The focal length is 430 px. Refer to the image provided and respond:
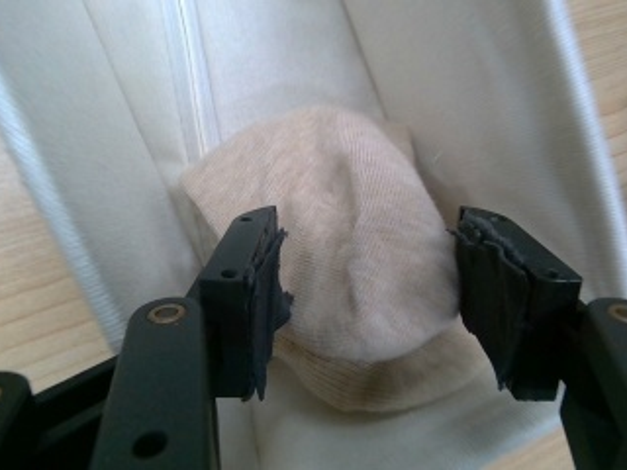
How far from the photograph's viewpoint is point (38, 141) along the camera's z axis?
0.230ft

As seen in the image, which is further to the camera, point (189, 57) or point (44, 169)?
point (189, 57)

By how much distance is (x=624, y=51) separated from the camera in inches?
8.40

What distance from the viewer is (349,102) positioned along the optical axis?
0.580 ft

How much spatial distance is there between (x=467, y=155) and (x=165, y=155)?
0.11m

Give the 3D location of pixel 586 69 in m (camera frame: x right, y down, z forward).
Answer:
(0.138, -0.083, 0.209)

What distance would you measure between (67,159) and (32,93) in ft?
0.04

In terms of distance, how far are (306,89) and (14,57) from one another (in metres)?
0.11

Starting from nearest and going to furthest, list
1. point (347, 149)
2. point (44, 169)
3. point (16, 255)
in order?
point (44, 169) → point (347, 149) → point (16, 255)

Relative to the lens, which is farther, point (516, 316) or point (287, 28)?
point (287, 28)

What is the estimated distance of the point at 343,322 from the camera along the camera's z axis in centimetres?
9.9

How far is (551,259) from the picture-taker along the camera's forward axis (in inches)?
2.97

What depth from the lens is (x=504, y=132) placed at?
110mm

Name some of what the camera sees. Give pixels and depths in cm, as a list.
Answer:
- beige knitted cloth [351, 255]: 10.3 cm

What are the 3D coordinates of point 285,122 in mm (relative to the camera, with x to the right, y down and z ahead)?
(-9, -37, 139)

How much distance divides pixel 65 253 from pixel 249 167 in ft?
0.25

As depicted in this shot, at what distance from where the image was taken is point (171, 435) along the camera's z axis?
0.156 feet

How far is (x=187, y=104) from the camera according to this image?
0.16 meters
